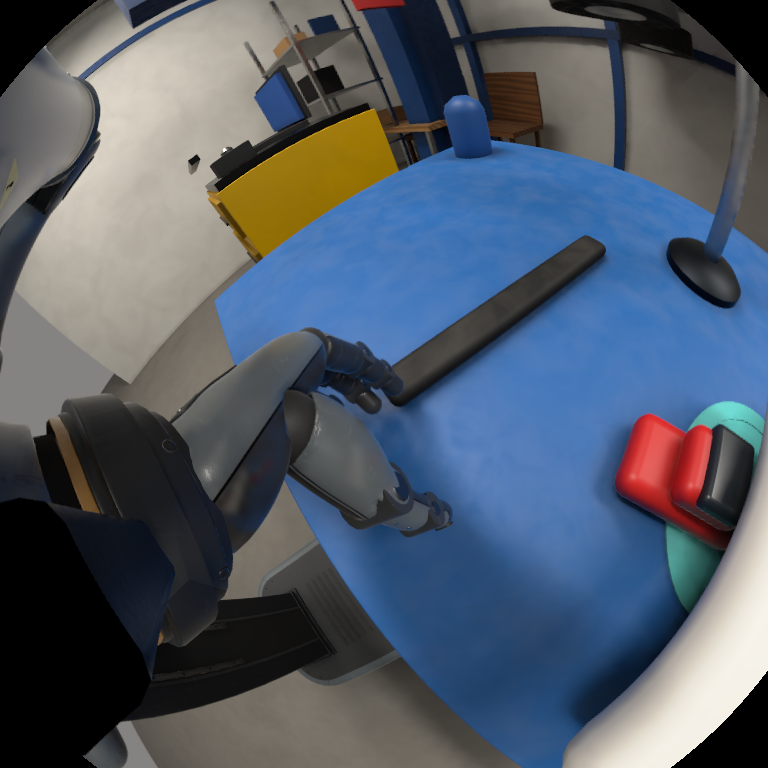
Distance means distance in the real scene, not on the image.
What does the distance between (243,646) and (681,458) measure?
0.715m

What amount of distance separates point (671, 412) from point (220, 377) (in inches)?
11.61

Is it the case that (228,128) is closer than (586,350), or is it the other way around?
(586,350)

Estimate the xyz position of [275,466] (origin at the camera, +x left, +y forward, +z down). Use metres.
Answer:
(0.028, 0.068, 0.021)

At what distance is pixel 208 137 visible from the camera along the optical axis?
150.7cm

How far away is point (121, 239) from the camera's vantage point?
5.130 ft

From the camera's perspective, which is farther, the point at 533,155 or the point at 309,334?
the point at 533,155

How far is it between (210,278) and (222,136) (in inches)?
55.54

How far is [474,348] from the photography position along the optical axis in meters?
0.228

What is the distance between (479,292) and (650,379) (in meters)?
0.186

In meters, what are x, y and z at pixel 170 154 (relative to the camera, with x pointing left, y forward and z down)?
(1.809, 1.401, -1.944)

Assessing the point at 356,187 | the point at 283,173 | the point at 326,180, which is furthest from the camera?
the point at 356,187

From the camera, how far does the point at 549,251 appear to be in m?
0.272

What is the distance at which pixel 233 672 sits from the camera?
0.282 metres

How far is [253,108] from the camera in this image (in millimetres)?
1536

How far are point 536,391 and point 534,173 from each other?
0.454 metres

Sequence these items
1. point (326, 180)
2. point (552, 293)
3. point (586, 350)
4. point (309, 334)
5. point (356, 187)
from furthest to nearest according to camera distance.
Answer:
point (356, 187), point (326, 180), point (552, 293), point (586, 350), point (309, 334)

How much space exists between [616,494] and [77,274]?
11.045 feet

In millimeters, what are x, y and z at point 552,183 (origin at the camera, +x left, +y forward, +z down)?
(-285, 346, -339)

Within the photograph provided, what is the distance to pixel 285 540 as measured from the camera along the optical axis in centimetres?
99.7

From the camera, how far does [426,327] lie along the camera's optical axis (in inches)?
10.71

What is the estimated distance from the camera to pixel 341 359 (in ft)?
0.494

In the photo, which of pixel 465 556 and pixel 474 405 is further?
pixel 474 405
